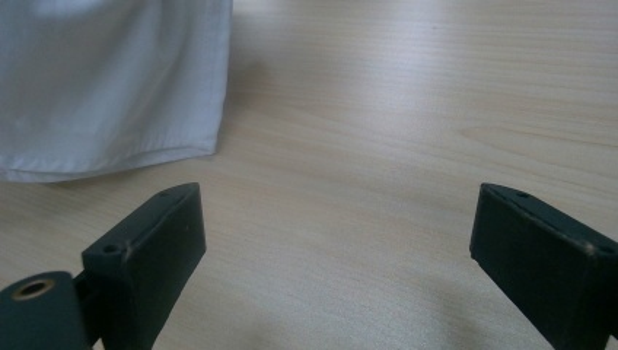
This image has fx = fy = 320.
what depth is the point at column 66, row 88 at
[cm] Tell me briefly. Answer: Depth: 14.3 centimetres.
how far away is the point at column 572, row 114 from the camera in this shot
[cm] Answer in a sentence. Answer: It's roughly 16.3 centimetres from the lens.
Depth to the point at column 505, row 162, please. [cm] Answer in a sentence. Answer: It's roughly 14.8 centimetres from the lens.
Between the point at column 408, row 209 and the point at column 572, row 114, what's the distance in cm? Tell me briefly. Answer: Straight line: 10.7 centimetres.
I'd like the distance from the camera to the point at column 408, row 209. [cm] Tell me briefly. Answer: Approximately 13.8 centimetres.
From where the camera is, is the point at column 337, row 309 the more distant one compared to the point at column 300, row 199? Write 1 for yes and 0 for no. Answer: 0
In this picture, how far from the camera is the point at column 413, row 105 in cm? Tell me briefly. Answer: Roughly 18.3 centimetres from the viewpoint.
